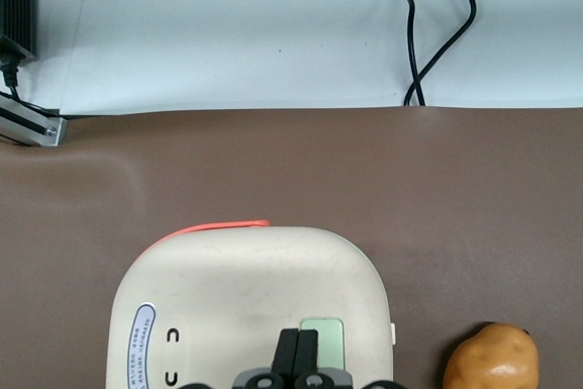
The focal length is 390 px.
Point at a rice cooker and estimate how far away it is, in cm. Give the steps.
Location: (243, 301)
Opposite edges: (109, 329), (386, 293)
Size in the image = √((386 − 109)² + (329 − 293)²) = 279 px
Physical size ≈ 18.0 cm
Distance = focal length × physical size / size in the image = 390 × 18.0 / 279 = 25.2 cm
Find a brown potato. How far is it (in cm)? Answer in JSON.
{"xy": [492, 370], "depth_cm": 32.5}
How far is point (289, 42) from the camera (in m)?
0.500
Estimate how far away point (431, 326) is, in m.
0.393
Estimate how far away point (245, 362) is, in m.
0.228
